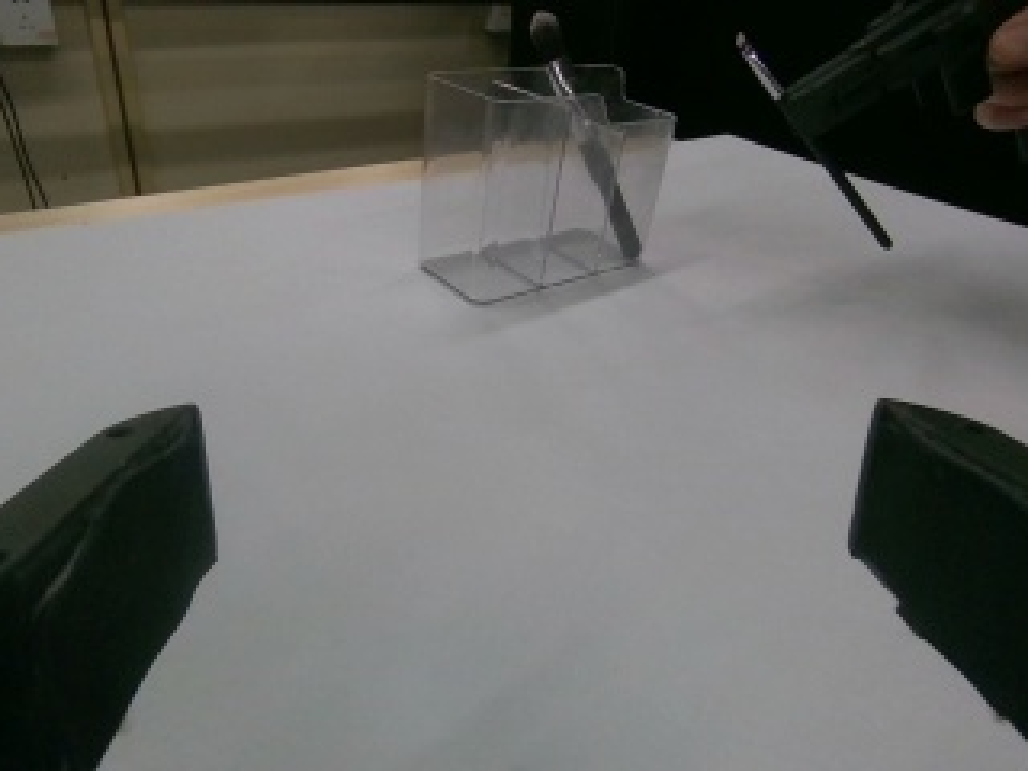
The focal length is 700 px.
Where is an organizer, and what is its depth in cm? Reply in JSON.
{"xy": [544, 162], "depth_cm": 32.9}
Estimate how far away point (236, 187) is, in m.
0.531
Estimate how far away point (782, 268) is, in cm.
43.0
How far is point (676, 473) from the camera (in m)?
0.259
